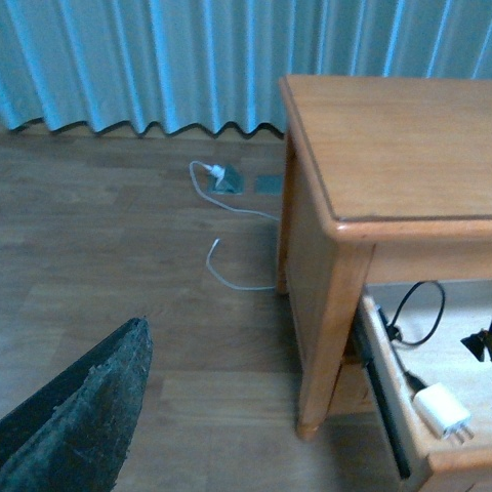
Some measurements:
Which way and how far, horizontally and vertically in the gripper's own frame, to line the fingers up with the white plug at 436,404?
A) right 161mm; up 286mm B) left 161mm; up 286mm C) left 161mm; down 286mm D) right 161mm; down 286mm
D)
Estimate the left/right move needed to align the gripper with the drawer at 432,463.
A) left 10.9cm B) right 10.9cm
B)
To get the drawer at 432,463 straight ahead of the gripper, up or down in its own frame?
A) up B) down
B)
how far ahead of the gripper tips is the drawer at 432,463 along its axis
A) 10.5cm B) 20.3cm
A)
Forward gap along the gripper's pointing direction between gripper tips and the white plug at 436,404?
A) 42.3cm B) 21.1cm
B)
